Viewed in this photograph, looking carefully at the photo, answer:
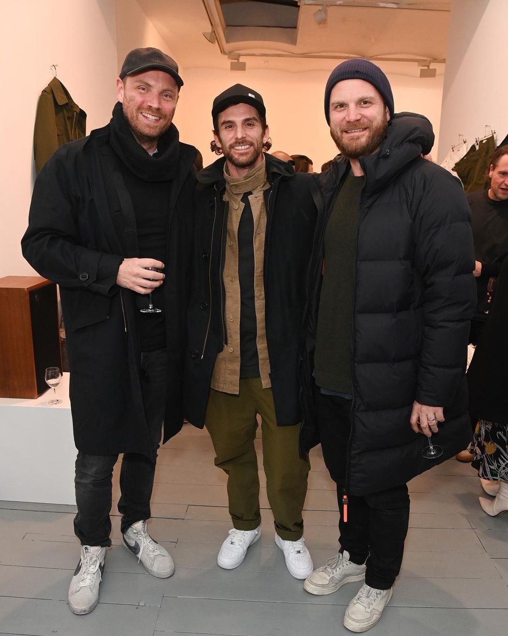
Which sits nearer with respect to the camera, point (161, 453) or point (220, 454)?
point (220, 454)

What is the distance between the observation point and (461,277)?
1.60m

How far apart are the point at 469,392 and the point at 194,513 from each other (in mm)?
1428

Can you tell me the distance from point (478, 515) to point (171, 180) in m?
2.15

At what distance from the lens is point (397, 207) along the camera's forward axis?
1652mm

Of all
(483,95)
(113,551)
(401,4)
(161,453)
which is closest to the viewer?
(113,551)

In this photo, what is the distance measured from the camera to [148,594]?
2.12 metres

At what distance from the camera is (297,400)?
2.07 meters

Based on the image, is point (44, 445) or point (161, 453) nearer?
point (44, 445)

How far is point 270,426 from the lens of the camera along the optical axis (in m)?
2.16

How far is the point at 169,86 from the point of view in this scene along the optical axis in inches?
76.4

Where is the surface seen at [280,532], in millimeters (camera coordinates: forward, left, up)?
(2311, -111, -898)

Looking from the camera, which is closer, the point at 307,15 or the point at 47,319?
the point at 47,319

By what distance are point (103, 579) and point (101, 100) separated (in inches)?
162

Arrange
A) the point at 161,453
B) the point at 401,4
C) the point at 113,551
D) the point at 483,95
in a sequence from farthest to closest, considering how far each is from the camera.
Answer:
the point at 401,4, the point at 483,95, the point at 161,453, the point at 113,551

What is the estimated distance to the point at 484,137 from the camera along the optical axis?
4305mm

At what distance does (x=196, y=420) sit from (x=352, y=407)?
2.21 feet

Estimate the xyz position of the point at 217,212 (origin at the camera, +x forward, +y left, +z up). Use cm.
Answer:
(203, 13, 39)

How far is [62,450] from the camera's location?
8.75 feet

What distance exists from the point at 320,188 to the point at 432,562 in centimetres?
163

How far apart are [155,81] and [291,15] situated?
21.0 feet

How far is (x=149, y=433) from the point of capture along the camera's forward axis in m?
2.11

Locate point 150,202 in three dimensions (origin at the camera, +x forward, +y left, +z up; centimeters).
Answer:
(197, 37, 41)
